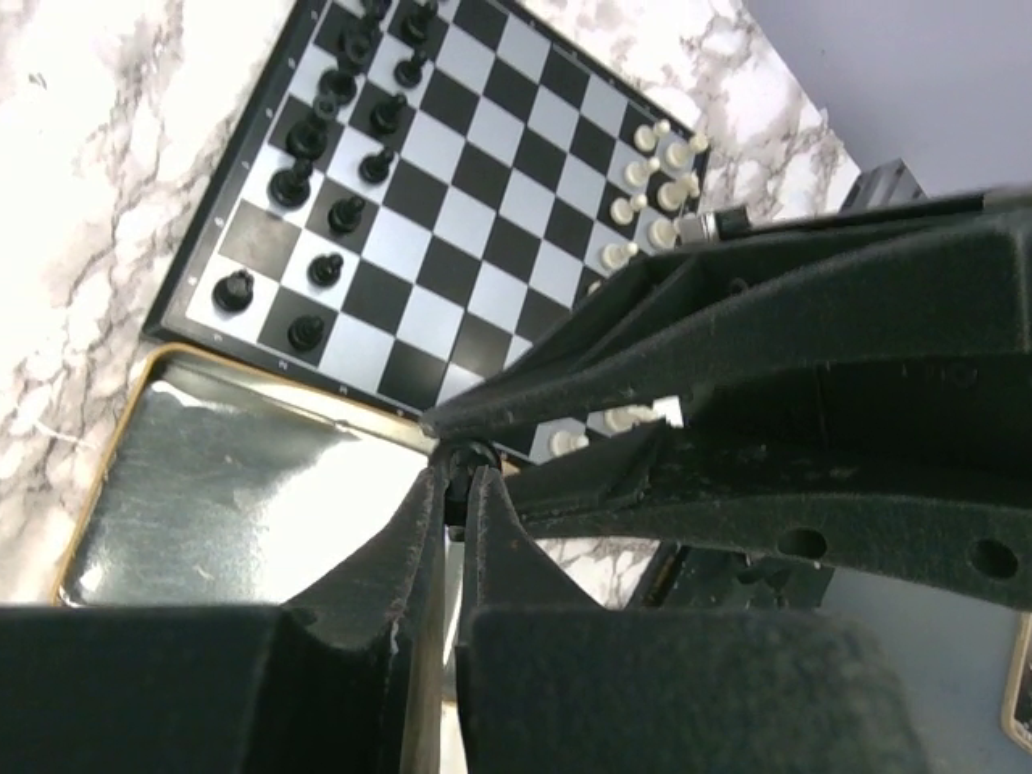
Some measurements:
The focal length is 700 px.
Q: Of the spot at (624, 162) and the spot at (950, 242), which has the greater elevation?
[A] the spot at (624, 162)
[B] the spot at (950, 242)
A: B
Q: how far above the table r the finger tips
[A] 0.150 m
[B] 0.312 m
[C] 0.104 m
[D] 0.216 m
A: D
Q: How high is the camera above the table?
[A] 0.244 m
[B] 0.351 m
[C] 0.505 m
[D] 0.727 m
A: B
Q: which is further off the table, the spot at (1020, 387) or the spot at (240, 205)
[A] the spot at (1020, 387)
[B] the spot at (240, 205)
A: A
